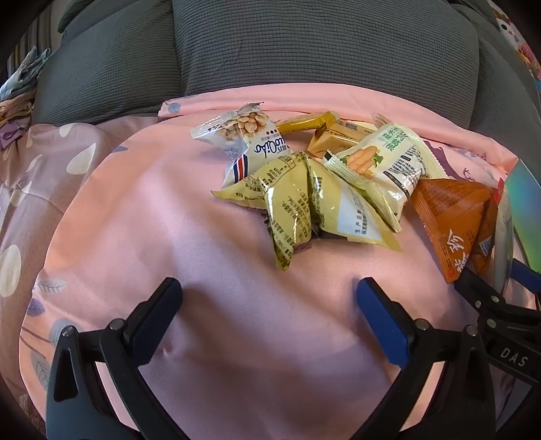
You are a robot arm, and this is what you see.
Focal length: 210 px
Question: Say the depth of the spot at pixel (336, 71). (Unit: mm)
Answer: Somewhere near 249 millimeters.

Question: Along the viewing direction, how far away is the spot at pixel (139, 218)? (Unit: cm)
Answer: Approximately 13.7 centimeters.

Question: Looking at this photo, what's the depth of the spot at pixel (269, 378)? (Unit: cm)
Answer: I'd say 7.4 centimeters.

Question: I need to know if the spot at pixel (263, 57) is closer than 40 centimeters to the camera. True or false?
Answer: True

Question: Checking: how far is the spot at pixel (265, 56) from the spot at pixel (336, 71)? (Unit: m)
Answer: About 0.114 meters.

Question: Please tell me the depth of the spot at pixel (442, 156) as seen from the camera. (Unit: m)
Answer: Approximately 0.210 meters.

